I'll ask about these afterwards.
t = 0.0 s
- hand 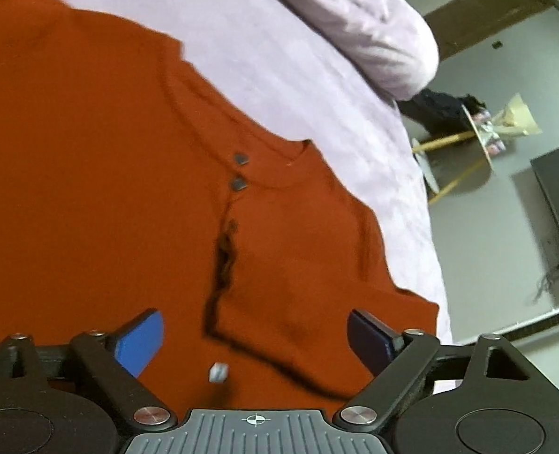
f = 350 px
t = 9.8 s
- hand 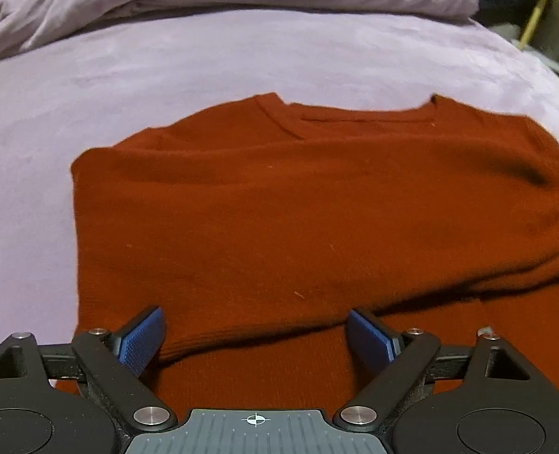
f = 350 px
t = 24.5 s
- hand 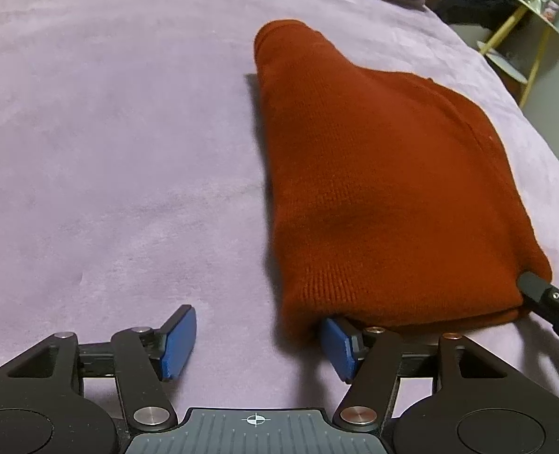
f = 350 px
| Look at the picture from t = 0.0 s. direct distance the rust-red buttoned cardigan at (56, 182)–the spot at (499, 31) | 3495 millimeters |
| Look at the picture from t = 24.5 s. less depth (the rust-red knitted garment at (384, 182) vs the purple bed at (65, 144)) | the rust-red knitted garment |
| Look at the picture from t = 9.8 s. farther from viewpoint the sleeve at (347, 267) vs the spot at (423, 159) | the spot at (423, 159) |
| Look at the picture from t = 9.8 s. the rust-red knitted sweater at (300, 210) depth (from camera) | 197 millimeters |
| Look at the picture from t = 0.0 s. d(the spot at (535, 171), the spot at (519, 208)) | 247 millimeters |
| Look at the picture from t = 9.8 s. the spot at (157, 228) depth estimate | 184 millimeters |
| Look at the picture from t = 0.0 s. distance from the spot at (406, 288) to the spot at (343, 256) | 170 millimeters |
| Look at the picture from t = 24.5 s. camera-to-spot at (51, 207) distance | 176 millimeters |
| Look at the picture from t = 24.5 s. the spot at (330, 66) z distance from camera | 206 millimeters |
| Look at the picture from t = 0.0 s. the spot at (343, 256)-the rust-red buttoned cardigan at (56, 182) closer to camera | the rust-red buttoned cardigan at (56, 182) |
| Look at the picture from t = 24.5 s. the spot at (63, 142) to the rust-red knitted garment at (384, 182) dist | 208 millimeters |
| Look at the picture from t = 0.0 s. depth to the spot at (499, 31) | 2330 millimeters |
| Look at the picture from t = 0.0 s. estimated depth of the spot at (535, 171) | 1661 millimeters |
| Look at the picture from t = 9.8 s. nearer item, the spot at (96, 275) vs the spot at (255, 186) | the spot at (96, 275) |
